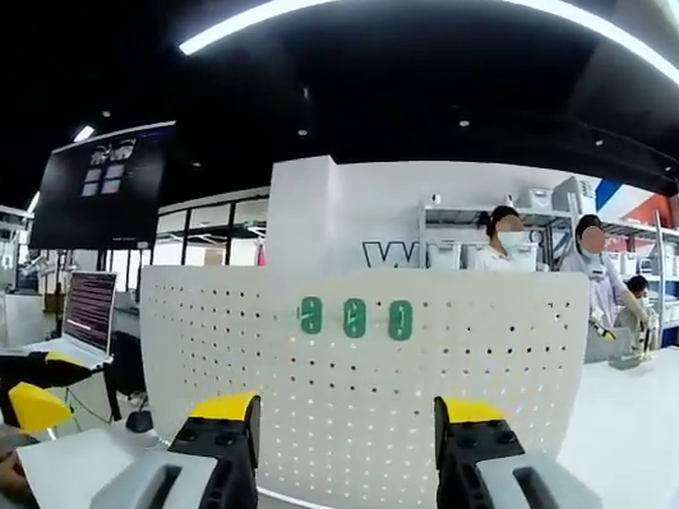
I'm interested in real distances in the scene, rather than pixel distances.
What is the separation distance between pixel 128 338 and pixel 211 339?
8.513 feet

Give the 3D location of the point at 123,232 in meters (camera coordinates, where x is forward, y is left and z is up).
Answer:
(0.515, 0.538, 0.065)

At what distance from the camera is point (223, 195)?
13.482 feet

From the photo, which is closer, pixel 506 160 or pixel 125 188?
pixel 125 188

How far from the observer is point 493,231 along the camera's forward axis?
133.3 centimetres

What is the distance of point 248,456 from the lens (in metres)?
0.059

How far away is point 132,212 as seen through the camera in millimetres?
523

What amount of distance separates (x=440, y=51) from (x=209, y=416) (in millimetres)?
2465

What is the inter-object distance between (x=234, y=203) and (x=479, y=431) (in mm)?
4412

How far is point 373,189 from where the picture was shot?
2.926 meters

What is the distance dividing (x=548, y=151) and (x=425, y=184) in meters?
1.573

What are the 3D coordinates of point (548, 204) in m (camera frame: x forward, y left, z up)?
(1.958, -1.950, 0.506)

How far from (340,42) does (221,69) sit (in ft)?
3.426

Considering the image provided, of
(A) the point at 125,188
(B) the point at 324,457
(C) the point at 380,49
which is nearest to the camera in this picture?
(B) the point at 324,457

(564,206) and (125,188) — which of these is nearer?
(125,188)

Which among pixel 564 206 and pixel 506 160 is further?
pixel 506 160

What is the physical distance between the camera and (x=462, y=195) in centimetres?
262.4

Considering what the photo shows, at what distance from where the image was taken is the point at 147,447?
0.331 meters

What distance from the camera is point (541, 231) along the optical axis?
237.0 centimetres

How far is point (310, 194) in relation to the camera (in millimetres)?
2873

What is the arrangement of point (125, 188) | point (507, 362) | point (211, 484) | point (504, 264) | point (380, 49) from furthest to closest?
point (380, 49) > point (504, 264) > point (125, 188) > point (507, 362) > point (211, 484)

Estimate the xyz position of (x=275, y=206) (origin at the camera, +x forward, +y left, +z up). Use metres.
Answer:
(2.982, 0.727, 0.555)

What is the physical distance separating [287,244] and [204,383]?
8.353 feet
